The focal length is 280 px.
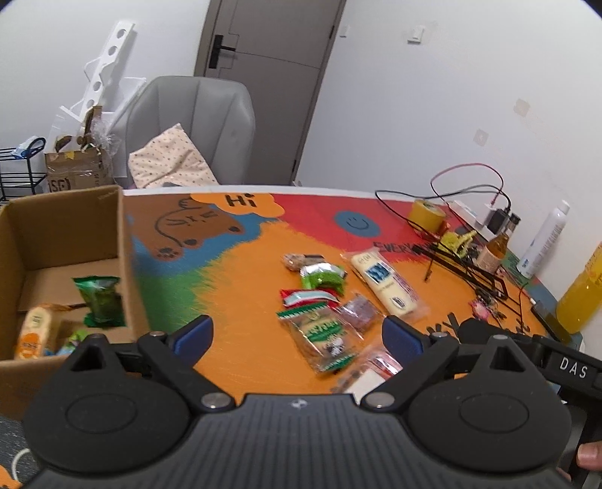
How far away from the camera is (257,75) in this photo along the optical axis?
159.5cm

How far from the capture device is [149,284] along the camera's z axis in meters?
0.29

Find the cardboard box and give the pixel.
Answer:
(126, 241)

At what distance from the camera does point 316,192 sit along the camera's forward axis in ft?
1.98

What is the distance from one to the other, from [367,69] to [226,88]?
875mm

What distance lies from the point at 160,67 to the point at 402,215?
1.69m

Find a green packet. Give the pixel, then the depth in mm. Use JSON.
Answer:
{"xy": [102, 299], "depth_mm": 216}

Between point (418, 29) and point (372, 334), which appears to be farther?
point (418, 29)

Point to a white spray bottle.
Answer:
(544, 235)

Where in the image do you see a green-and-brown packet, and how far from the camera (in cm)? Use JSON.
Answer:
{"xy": [322, 337], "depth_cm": 27.2}

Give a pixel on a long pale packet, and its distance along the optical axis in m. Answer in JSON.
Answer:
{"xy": [384, 284], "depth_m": 0.363}

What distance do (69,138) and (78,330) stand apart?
1.74 meters

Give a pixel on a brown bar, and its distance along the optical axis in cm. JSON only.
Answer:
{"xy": [358, 314], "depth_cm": 30.5}

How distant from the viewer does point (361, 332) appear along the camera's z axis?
306mm

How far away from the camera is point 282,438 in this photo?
1.87 inches

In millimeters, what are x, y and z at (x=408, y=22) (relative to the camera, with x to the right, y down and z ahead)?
(544, -1131, 955)

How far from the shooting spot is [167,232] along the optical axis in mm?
376

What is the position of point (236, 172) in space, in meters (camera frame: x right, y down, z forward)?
(-0.220, -0.283, 0.956)

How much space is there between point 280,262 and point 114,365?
12.65 inches

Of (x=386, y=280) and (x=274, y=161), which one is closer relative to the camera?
(x=386, y=280)

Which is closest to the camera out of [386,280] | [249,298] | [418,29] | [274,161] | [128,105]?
[249,298]

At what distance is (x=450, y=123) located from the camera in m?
0.89

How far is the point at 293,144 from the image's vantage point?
2.03 m
